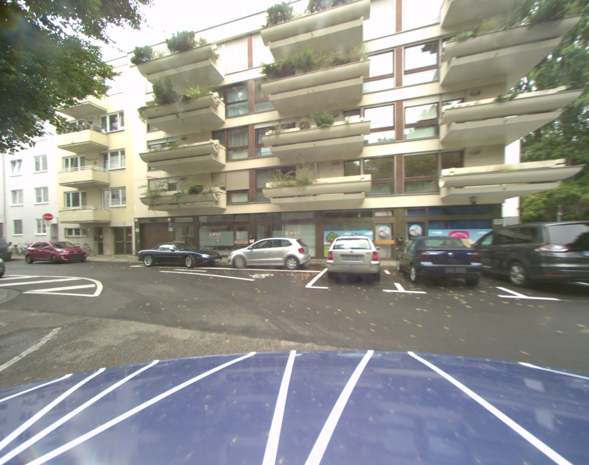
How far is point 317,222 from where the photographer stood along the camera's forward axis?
13.1 m

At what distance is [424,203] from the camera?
11423 millimetres

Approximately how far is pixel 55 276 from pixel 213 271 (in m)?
6.83

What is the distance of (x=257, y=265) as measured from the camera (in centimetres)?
1017

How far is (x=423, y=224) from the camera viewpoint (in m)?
11.6

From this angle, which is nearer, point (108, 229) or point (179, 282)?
point (179, 282)

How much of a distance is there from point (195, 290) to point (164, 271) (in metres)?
4.90

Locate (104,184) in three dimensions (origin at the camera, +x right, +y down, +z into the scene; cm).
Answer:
(-1426, -357, 1721)

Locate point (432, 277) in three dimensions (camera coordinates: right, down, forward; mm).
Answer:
(3681, 1194, 6090)

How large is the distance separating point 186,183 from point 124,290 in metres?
9.97

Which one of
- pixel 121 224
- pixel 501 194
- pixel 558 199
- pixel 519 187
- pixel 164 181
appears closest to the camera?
pixel 501 194

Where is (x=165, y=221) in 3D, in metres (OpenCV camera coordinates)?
(-9.12, -0.73, 16.12)

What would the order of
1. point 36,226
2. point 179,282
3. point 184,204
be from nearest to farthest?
point 179,282, point 184,204, point 36,226

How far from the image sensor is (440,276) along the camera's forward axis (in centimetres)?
602

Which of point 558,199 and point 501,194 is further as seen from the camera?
point 558,199

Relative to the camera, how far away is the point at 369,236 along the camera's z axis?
12286 mm

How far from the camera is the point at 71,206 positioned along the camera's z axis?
18.8 m

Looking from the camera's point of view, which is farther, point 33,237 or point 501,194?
point 33,237

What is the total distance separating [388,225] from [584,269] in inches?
294

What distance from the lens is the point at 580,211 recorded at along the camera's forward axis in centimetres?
2144

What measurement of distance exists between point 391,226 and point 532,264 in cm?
666

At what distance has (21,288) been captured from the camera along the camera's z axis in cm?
787

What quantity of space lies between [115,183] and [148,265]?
971 cm
